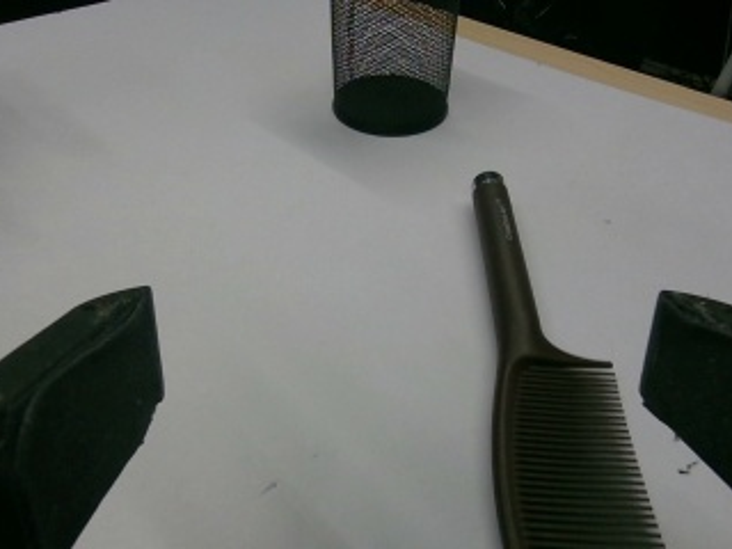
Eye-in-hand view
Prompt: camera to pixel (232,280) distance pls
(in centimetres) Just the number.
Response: 24.0

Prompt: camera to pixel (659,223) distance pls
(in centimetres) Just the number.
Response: 27.3

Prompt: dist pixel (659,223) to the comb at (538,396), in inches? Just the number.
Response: 6.0

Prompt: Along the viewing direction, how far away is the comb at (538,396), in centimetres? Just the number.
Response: 18.3

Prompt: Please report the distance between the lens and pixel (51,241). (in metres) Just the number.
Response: 0.259

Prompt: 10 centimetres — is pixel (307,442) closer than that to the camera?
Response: No.

